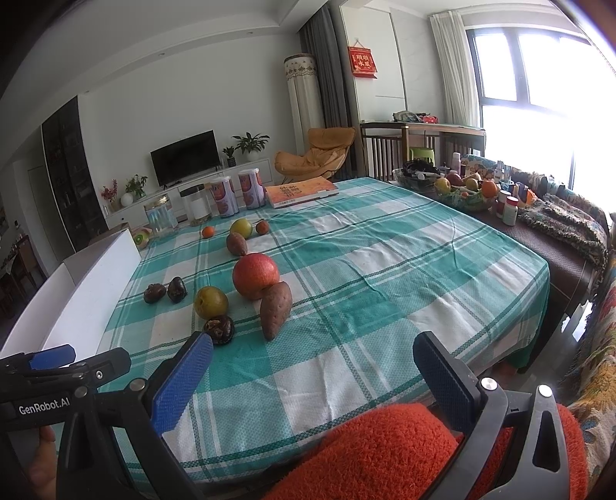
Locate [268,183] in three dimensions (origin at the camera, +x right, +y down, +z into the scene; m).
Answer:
(-0.553, -1.039, 2.901)

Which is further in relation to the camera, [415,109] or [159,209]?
[415,109]

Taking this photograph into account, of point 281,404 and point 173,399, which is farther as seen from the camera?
point 281,404

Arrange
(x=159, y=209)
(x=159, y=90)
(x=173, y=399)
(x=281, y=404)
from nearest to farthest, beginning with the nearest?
(x=173, y=399) < (x=281, y=404) < (x=159, y=209) < (x=159, y=90)

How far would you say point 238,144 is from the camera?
264.0 cm

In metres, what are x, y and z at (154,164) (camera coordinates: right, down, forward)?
(-2.000, -1.271, 2.333)

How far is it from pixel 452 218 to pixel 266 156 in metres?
2.873

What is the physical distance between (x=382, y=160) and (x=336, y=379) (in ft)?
7.857

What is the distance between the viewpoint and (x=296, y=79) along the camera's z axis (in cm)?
223.5

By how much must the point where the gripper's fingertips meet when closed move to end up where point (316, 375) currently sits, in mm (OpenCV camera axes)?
(3, 78, 97)

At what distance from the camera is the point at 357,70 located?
1855mm

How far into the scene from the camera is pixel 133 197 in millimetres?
2376

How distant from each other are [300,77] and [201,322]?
9.873 feet

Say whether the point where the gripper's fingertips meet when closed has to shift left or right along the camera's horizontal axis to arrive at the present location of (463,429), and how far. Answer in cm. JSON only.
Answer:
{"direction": "right", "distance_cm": 5.1}

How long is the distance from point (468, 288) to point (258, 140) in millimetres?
3039

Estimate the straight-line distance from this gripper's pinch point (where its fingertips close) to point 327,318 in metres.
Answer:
0.166

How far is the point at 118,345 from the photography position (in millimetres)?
278

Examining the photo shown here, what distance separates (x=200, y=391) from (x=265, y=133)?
3152mm

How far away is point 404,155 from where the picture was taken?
1.824 metres

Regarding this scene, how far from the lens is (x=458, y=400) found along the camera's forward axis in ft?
0.202

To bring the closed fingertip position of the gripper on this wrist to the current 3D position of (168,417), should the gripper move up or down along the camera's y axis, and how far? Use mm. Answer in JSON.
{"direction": "down", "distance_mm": 18}

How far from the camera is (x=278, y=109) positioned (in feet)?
8.604

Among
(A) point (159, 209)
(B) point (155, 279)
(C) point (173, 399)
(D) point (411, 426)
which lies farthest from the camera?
(A) point (159, 209)

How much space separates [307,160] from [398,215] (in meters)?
2.019

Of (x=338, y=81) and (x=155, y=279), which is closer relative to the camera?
(x=155, y=279)

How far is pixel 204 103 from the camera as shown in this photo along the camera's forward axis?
226.5cm

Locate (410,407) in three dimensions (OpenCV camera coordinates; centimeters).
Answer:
(8.3, 12.0, 16.0)
